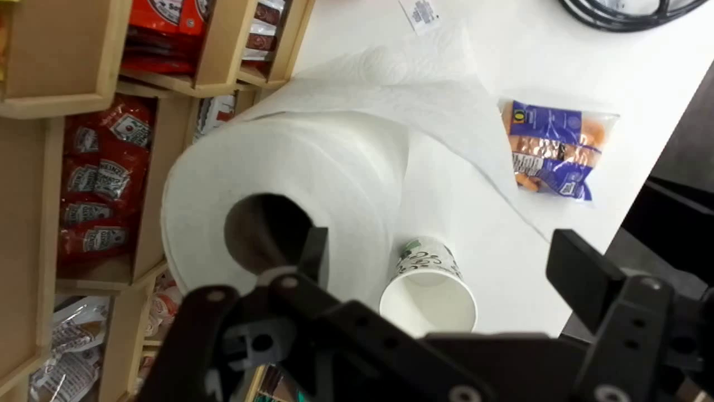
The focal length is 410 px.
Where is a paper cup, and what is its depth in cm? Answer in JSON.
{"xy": [426, 296], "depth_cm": 45.9}
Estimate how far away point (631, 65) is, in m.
0.39
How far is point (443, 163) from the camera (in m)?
0.44
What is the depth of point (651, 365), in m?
0.08
